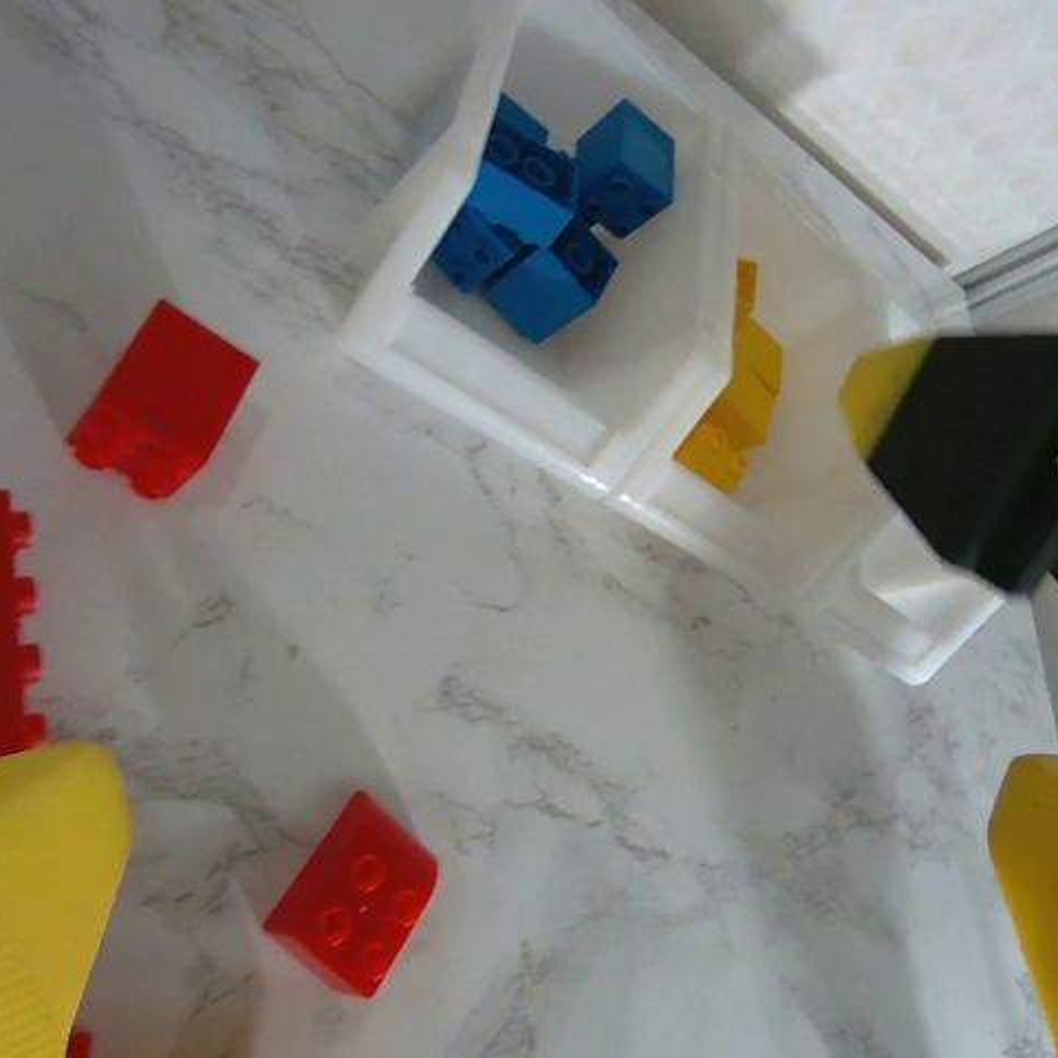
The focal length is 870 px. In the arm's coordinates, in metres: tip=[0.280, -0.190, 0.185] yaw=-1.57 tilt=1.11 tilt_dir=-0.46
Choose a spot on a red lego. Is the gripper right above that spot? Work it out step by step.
Red lego: at (153, 424)
Spot straight below the gripper: (89, 845)
Offset right in the image: about -0.015 m, ignoring height (the point only appears right of the landing spot because of the viewpoint)
Offset up in the image: about 0.101 m
Image right, in the arm's axes = (cos(yaw), sin(yaw)) = (cos(-1.57), sin(-1.57)) = (0.001, -1.000)
Image up, in the arm's axes = (-sin(yaw), cos(yaw)) = (1.000, 0.001)
Move = offset right * image right + offset up * image up = -0.015 * (0.001, -1.000) + 0.101 * (1.000, 0.001) = (0.101, 0.015) m
New position = tip + move = (0.280, -0.190) + (0.101, 0.015) = (0.381, -0.175) m
Length of the move = sqrt(0.101^2 + 0.015^2) = 0.102 m
Lined up (within 0.02 m)? 0.102 >= 0.02, so no
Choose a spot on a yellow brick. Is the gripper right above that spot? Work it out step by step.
Yellow brick: at (708, 452)
Spot straight below the gripper: (89, 845)
Offset right in the image: about 0.213 m
Offset up in the image: about 0.176 m
Image right, in the arm's axes = (cos(yaw), sin(yaw)) = (cos(-1.57), sin(-1.57)) = (0.001, -1.000)
Image up, in the arm's axes = (-sin(yaw), cos(yaw)) = (1.000, 0.001)
Move = offset right * image right + offset up * image up = 0.213 * (0.001, -1.000) + 0.176 * (1.000, 0.001) = (0.176, -0.213) m
New position = tip + move = (0.280, -0.190) + (0.176, -0.213) = (0.456, -0.403) m
Length of the move = sqrt(0.176^2 + (-0.213)^2) = 0.276 m
Lined up (within 0.02 m)? 0.276 >= 0.02, so no
